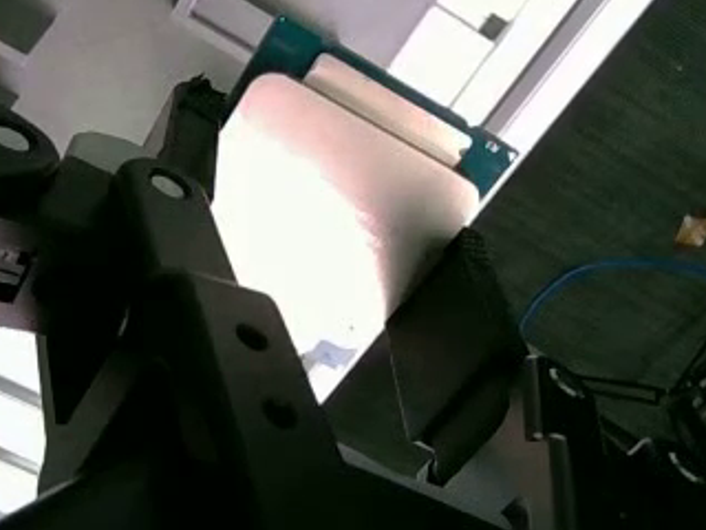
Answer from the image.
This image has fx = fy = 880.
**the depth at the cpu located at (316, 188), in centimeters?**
14.5 cm.

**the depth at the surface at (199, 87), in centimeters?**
14.6 cm.

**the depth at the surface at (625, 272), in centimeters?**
129.5 cm.

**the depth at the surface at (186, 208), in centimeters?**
10.9 cm.

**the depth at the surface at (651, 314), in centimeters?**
133.7 cm.

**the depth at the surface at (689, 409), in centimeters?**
126.3 cm.

